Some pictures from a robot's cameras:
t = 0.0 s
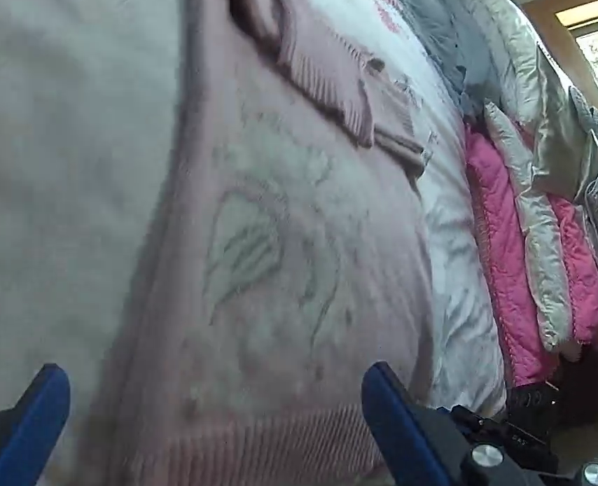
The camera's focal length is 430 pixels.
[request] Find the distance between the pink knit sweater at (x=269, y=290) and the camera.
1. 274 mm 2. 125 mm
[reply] 1.
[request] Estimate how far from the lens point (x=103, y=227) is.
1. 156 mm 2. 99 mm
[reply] 1.
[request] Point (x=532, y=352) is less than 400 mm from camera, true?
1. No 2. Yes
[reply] 1.
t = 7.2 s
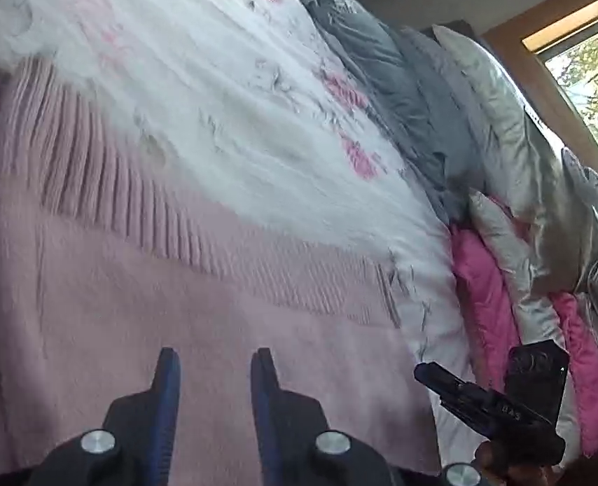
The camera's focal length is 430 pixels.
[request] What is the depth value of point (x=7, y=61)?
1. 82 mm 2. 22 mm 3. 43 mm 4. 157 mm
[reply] 4.
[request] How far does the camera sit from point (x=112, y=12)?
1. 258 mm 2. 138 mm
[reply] 1.
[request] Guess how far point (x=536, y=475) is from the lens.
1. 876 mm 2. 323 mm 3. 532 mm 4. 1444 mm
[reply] 2.
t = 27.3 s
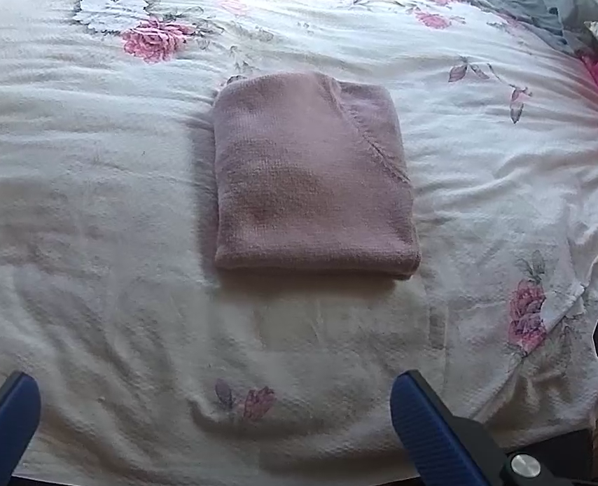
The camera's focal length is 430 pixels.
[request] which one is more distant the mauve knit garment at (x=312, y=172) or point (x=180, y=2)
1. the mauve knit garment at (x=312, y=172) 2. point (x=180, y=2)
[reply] 2.
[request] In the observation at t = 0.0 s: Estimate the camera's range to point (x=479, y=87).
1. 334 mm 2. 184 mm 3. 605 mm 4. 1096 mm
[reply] 4.
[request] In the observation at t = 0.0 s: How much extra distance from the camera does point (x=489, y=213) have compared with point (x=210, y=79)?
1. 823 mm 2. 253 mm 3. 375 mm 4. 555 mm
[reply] 1.
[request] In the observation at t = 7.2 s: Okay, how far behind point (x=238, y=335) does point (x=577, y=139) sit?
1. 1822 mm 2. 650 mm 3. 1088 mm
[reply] 3.
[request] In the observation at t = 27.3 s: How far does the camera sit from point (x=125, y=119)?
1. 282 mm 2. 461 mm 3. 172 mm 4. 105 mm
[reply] 2.
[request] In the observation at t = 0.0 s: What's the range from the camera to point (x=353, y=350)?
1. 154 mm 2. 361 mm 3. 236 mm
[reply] 2.
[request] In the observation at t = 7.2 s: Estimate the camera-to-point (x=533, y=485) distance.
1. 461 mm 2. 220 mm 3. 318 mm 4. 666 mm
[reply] 3.
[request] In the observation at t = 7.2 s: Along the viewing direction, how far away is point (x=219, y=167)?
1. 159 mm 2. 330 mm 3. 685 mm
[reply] 2.
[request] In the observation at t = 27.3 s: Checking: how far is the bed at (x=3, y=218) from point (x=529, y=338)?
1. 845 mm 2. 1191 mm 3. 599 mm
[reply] 3.
